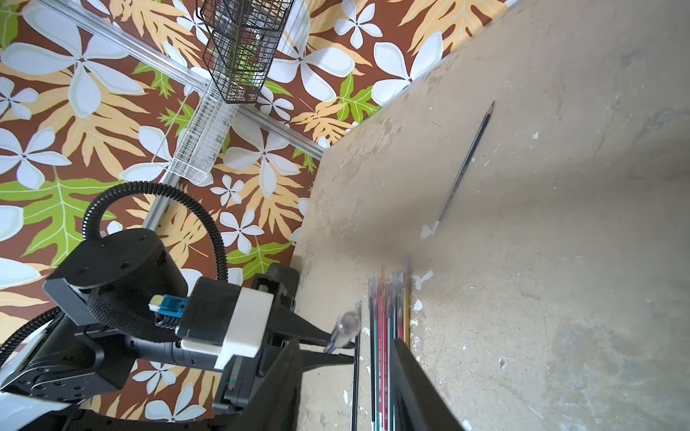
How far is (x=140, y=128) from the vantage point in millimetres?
695

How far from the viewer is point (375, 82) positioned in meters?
0.609

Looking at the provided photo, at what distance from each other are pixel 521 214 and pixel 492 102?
0.543 ft

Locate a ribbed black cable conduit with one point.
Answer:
(217, 233)

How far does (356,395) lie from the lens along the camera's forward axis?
362 millimetres

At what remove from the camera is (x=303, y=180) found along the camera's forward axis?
0.944 meters

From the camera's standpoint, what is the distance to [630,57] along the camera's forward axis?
0.220 meters

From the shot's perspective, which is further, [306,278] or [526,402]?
[306,278]

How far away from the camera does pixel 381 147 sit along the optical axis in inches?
21.85

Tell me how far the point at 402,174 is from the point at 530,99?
207 millimetres

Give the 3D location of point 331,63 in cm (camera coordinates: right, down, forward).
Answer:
(-3.0, -34.4, 59.0)

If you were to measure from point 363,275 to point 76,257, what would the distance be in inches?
14.37

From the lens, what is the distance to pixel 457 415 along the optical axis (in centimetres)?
24.2

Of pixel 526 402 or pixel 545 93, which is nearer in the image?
pixel 526 402

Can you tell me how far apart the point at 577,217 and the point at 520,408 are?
16.2cm

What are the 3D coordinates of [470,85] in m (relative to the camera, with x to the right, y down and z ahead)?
(0.200, -0.190, 0.381)

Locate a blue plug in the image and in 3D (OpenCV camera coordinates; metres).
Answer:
(169, 306), at (-0.105, 0.052, 0.146)

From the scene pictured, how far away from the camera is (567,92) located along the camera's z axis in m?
0.255

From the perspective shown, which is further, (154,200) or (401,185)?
(154,200)
